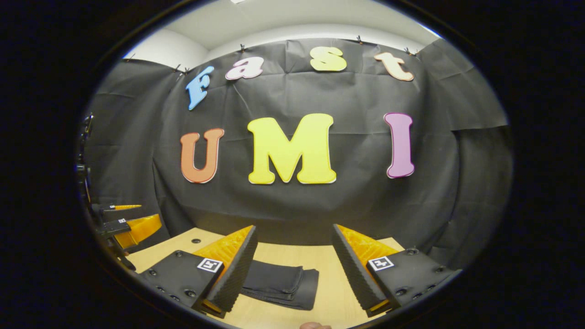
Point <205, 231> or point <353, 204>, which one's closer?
point <353, 204>
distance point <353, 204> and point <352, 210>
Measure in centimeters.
around 3.1 centimeters
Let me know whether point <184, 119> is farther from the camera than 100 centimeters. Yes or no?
no
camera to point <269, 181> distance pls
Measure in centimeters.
around 63.3 centimeters
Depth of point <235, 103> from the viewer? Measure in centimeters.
around 64.3 centimeters
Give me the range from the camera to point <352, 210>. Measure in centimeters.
around 59.0 centimeters
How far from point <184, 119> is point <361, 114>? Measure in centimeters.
around 94.4 centimeters
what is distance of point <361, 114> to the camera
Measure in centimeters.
around 57.9 centimeters
